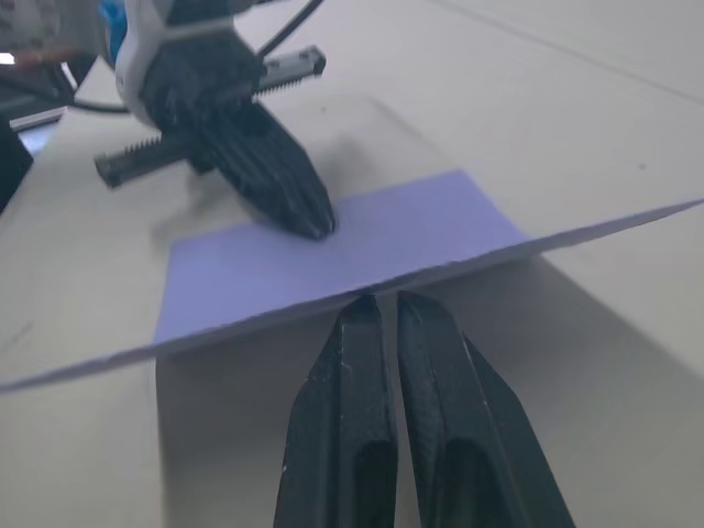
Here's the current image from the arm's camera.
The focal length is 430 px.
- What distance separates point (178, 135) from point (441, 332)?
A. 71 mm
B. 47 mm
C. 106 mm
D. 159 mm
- D
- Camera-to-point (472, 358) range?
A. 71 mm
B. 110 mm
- A
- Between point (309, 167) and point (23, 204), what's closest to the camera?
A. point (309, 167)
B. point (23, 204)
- A
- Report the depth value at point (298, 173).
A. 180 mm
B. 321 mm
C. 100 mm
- A
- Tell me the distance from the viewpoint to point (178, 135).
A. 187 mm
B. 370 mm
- A
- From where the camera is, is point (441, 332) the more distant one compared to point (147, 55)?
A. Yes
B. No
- B
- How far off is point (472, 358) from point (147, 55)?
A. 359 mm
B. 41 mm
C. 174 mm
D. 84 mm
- C
